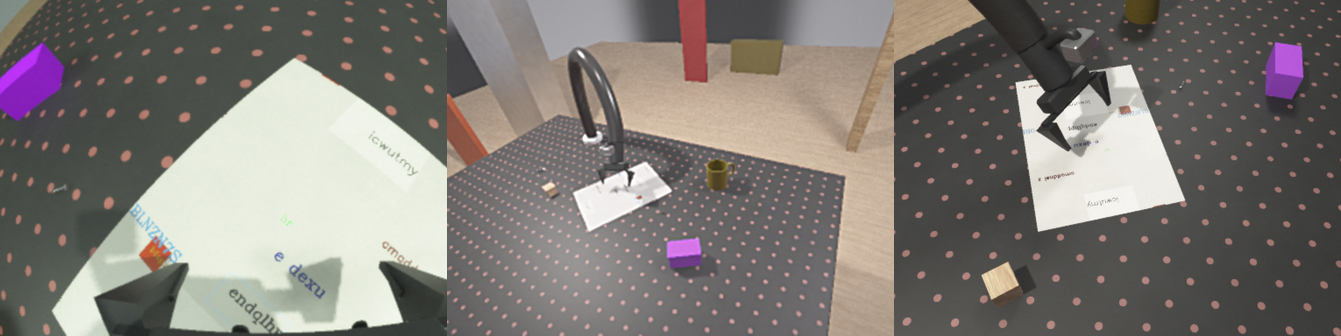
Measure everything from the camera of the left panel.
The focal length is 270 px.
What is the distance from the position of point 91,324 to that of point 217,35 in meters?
0.276

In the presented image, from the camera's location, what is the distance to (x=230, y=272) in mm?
153

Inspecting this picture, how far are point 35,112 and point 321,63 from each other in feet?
1.067

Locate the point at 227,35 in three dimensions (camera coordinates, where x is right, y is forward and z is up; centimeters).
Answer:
(0.0, 24.6, 13.3)

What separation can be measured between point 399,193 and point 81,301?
24.5cm

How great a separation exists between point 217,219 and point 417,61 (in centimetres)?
23.6

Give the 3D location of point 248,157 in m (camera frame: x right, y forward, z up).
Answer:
(0.017, 0.183, 0.007)

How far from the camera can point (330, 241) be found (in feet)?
0.485

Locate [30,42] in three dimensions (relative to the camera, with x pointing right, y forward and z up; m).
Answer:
(-0.384, 0.392, 0.257)

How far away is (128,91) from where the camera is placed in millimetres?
240

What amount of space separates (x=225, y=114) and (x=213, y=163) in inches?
1.63

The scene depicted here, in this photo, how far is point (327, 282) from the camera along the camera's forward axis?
0.138 m

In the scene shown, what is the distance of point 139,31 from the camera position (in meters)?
0.285

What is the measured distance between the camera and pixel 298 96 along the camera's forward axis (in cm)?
19.7

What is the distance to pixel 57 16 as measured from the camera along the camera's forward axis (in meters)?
0.406

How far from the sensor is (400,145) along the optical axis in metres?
0.164

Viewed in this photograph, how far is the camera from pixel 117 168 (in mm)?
204
